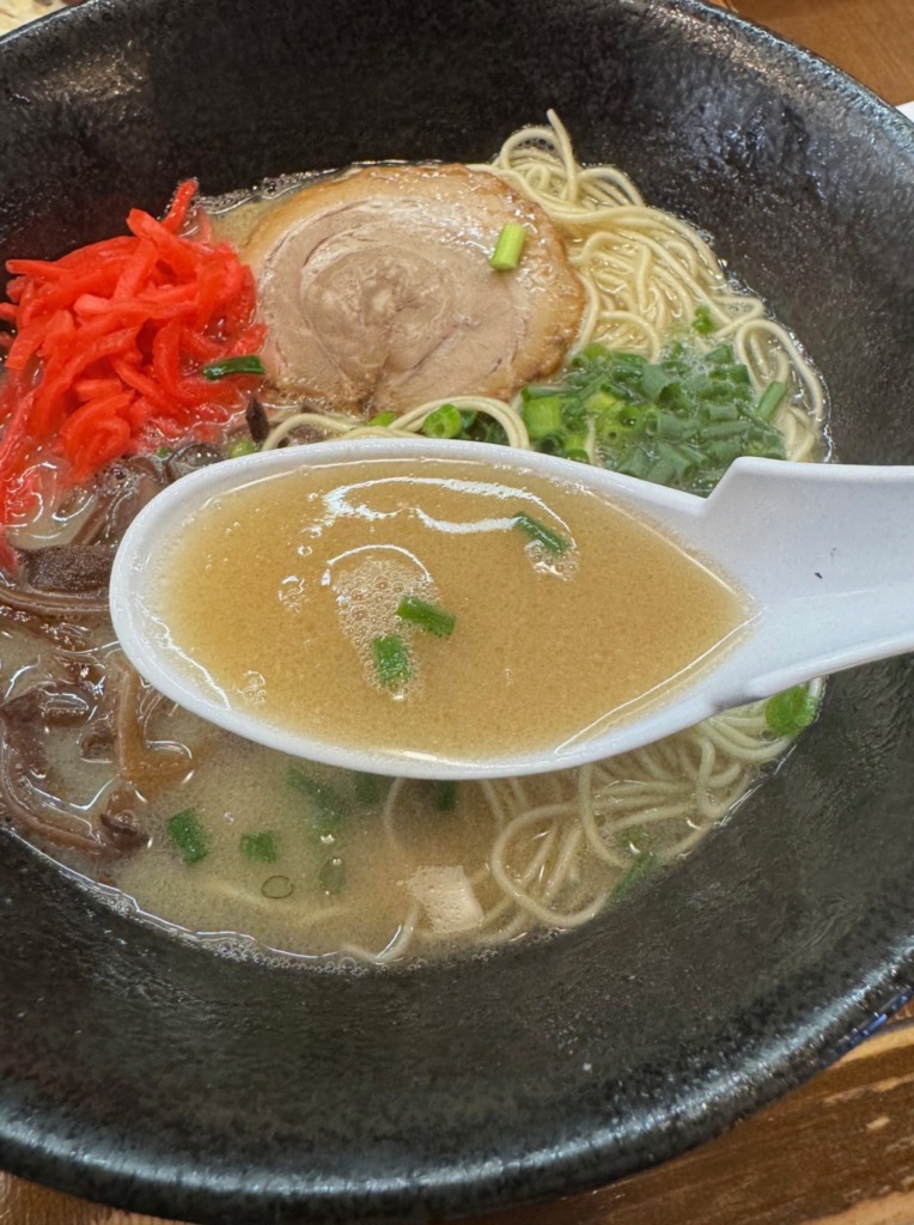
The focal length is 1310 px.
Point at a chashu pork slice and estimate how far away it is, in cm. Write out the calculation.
Location: (409, 288)
Opposite edges: (257, 286), (583, 293)
Size in the image = √((583 − 257)² + (293 − 286)²) = 326 px
True size ≈ 7.0 cm
Distance from the camera = focal length × true size / size in the image = 1310 × 7.0 / 326 = 28.1 cm
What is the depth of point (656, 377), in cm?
26.8
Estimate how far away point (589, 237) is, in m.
0.30
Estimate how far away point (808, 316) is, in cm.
27.7
